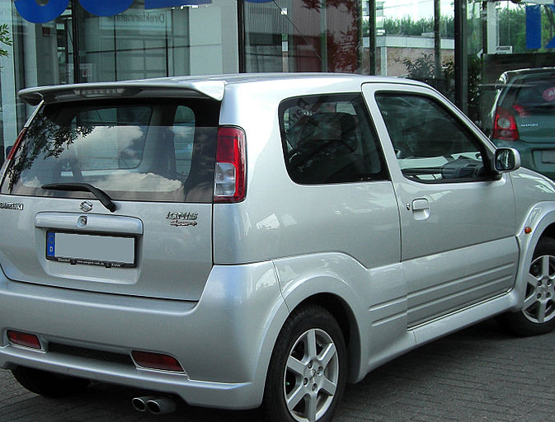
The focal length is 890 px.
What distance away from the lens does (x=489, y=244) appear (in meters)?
5.49

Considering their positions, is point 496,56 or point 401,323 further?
point 496,56

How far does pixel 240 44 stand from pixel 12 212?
8376mm

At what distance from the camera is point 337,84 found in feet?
15.2

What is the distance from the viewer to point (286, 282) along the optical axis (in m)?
3.97

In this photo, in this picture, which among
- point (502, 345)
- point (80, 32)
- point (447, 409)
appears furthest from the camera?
point (80, 32)

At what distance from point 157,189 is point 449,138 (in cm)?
221

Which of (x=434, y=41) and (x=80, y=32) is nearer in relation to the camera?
(x=434, y=41)

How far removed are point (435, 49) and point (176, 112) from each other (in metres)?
7.22

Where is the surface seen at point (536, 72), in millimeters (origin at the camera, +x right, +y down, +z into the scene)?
(2920, -1558, 10057)

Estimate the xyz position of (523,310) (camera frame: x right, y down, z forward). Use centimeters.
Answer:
(166, 67, 600)

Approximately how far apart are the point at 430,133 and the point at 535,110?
5.30 m

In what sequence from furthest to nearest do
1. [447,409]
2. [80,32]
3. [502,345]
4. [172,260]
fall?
1. [80,32]
2. [502,345]
3. [447,409]
4. [172,260]

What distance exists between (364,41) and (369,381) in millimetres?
6938

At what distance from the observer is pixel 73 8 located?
552 inches

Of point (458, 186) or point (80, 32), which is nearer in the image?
point (458, 186)

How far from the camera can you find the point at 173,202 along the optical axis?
3942 millimetres

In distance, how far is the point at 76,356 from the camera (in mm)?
4238

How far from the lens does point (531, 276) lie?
5945mm

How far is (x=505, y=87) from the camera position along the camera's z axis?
10.4 m

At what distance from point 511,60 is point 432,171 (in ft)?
18.2

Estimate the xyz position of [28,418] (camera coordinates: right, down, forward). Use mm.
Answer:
(-1322, 1101, 4723)

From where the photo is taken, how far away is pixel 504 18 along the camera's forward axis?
1023cm
